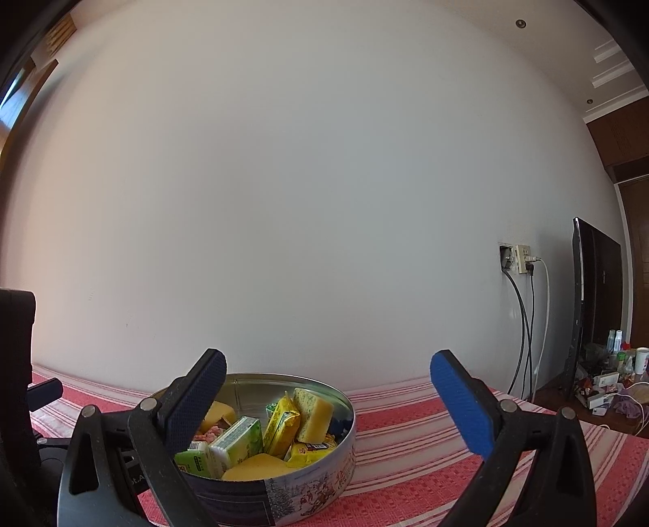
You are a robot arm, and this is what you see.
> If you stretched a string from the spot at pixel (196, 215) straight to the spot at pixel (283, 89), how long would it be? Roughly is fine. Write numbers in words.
thirty-five centimetres
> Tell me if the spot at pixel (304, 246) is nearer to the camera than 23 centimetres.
nope
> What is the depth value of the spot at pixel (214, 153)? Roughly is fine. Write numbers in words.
forty-two centimetres
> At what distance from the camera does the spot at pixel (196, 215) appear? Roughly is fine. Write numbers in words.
forty-two centimetres
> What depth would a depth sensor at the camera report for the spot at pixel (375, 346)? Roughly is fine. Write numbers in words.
forty-eight centimetres
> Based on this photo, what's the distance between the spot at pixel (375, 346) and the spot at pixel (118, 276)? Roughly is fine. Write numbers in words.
fifty-five centimetres
